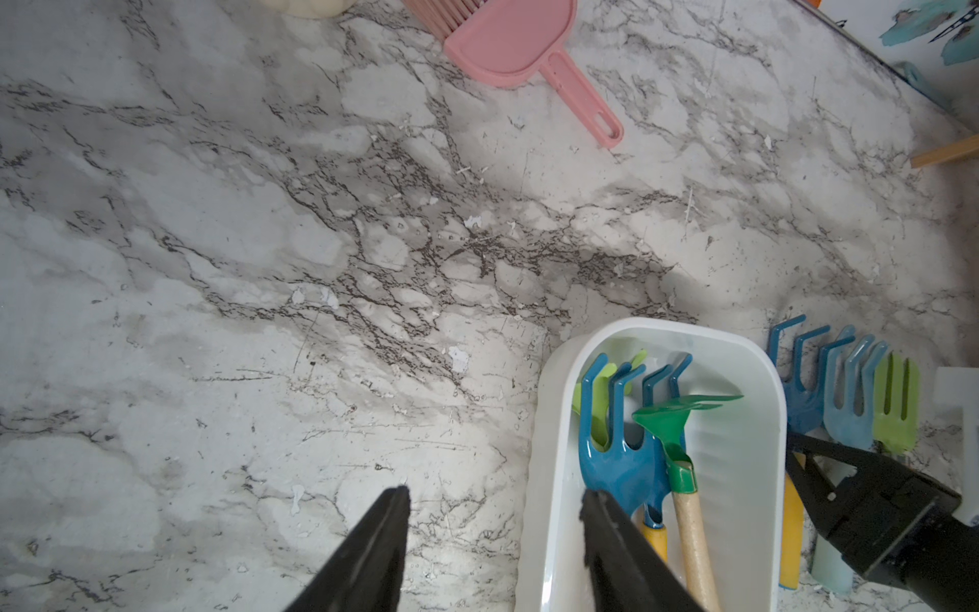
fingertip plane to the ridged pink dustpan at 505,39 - 0.238 meters
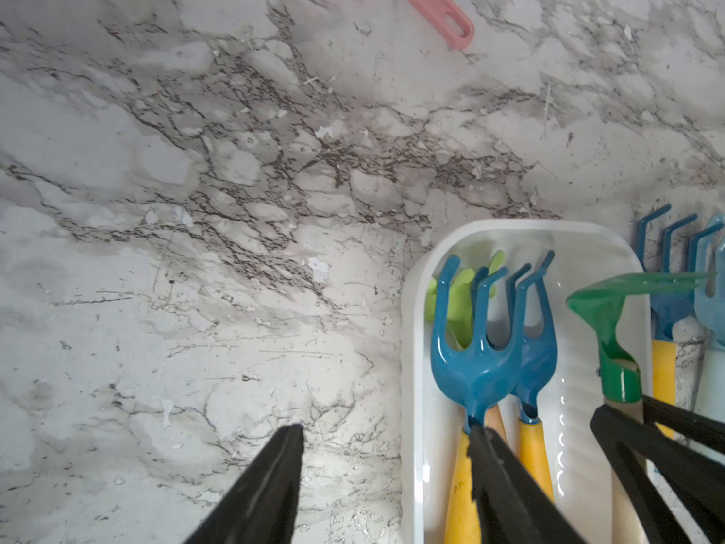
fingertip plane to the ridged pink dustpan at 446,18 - 0.241 meters
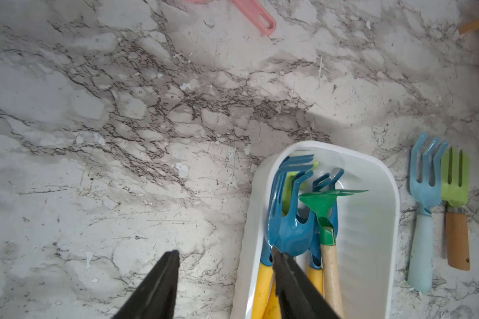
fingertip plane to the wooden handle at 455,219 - 0.166 meters
